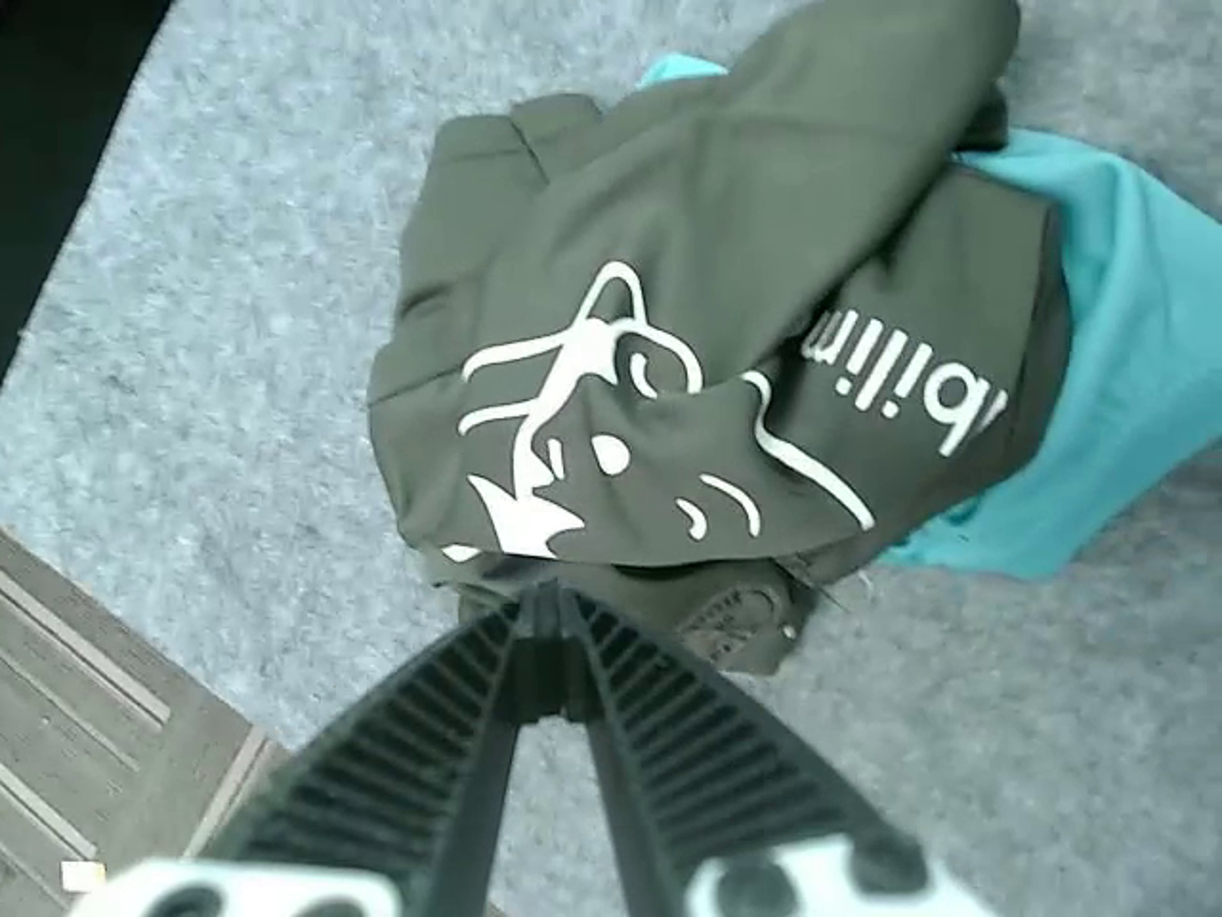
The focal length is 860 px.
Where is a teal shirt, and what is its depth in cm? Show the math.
Location: (1127, 344)
Edge pixels: (1040, 575), (1116, 156)
Size in the image = √((1116 - 1040)² + (575 - 156)²) = 426 px
Physical size ≈ 11.2 cm
Distance = focal length × physical size / size in the image = 860 × 11.2 / 426 = 22.6 cm
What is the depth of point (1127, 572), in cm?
24.8
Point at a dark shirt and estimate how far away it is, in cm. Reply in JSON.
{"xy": [669, 325], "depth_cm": 20.9}
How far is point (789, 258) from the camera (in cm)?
19.6
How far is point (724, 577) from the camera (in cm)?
23.4
